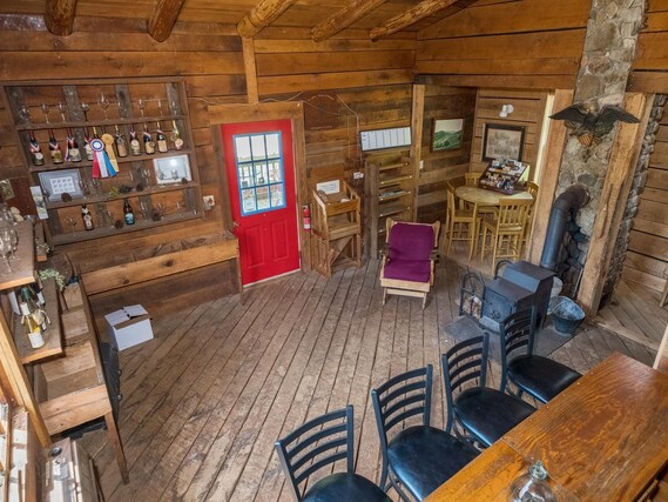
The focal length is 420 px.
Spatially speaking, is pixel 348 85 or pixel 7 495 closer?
pixel 7 495

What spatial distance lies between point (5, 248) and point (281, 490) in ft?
6.51

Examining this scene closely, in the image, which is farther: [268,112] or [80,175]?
[268,112]

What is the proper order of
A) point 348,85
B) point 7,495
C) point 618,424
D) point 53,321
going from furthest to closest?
point 348,85 > point 53,321 > point 618,424 > point 7,495

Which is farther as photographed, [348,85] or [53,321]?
[348,85]

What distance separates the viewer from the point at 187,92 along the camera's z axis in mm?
3905

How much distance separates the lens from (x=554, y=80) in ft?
12.9

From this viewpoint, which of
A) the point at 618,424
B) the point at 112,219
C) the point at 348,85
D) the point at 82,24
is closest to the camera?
the point at 618,424

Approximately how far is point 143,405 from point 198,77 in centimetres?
285

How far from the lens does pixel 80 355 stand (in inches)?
110

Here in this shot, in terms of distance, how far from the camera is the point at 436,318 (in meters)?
4.31

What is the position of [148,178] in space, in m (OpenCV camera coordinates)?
(-1.73, -0.68, 4.01)

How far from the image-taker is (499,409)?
241 cm

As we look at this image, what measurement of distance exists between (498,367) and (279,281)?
2.65 metres

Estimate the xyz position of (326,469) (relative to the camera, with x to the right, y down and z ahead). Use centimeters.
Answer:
(-4, 138, 268)

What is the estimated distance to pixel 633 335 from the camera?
3905 mm

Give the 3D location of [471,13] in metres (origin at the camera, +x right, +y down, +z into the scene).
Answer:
(1.46, -2.52, 4.47)

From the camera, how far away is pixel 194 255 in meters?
4.14

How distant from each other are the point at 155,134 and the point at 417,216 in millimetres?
3621

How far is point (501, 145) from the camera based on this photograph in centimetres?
638

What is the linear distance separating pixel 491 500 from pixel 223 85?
391cm

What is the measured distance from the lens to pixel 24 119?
3.36 m

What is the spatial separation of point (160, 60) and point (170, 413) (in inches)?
114
